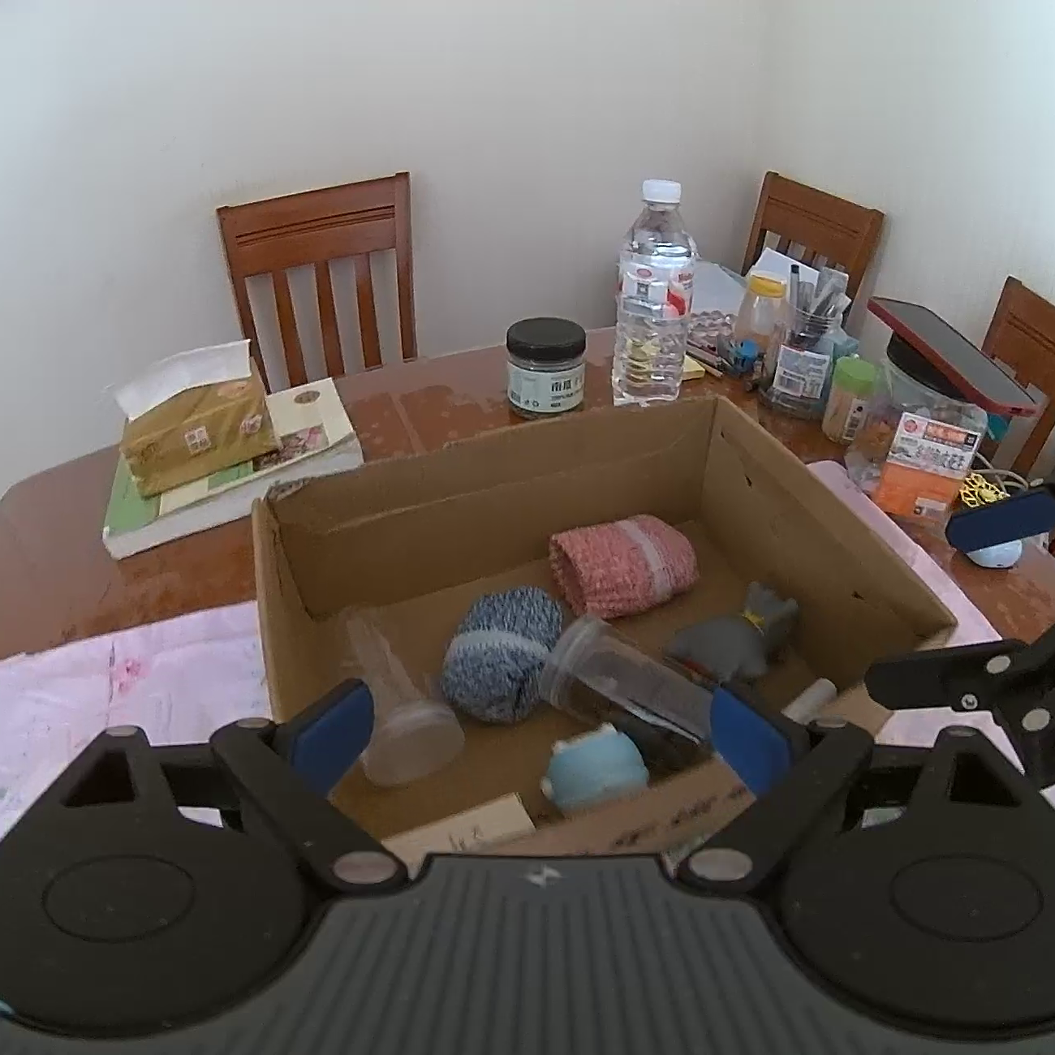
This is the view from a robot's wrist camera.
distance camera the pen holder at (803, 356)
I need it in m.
Looks like 0.522m.

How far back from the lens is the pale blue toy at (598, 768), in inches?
Roughly 10.0in from the viewpoint.

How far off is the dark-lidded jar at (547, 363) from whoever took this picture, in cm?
It's roughly 50.6cm from the lens.

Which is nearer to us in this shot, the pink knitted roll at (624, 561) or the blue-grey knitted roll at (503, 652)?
The blue-grey knitted roll is closer.

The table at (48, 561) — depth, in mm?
401mm from the camera.

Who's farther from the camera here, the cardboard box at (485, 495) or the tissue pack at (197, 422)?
I'd go with the tissue pack.

